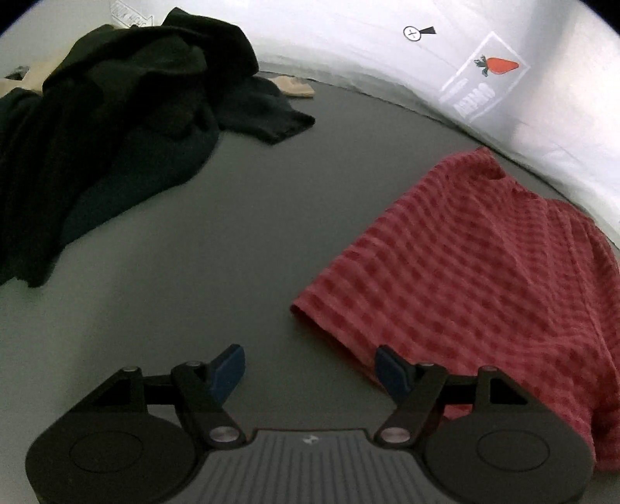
How far does point column 367, row 72 lie from the point of view of this shot? (Unit: inches)
15.4 inches.

Camera-to-point column 114, row 342 range? (Unit: inches)
6.1 inches.

Range to point column 139, row 327? (Unit: inches)
6.4 inches.

Guess how far point column 265, row 417 is from the lens. (Unit: inches)
5.9 inches.

Depth estimate for point column 277, row 404, please. (Unit: inches)
6.1 inches.

Tell me the distance from the viewpoint to point column 345, row 166. (Unit: inches)
11.0 inches.

